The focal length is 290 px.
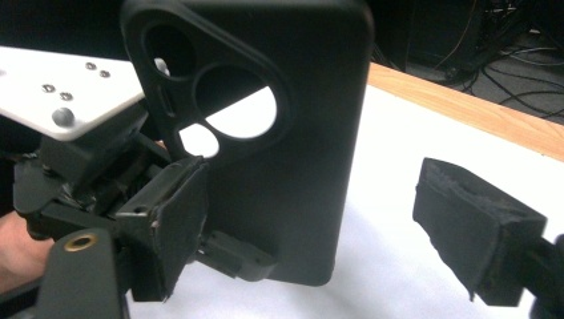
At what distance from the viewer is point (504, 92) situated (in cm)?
139.1

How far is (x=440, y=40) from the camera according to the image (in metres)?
1.400

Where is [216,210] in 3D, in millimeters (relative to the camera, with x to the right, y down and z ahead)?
(-36, 29, 162)

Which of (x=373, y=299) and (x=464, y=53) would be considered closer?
(x=373, y=299)

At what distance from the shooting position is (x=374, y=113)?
17.12 inches

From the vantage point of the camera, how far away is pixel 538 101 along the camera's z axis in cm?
130.6

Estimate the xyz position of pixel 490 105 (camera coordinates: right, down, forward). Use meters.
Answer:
(0.316, -0.081, 0.434)

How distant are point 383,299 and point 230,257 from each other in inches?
6.26

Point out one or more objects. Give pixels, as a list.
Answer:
- case [280, 133]

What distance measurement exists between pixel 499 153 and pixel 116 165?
394 mm

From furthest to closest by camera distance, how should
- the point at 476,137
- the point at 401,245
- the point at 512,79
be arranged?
the point at 512,79 → the point at 476,137 → the point at 401,245

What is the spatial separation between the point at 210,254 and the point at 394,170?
259mm

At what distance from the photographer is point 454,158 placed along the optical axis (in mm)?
346

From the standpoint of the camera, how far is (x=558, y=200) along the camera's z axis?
0.286 meters

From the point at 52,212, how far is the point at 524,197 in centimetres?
39.1

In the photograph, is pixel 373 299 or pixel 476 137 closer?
pixel 373 299

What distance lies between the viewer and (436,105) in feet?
1.488

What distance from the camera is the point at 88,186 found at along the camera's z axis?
153 millimetres
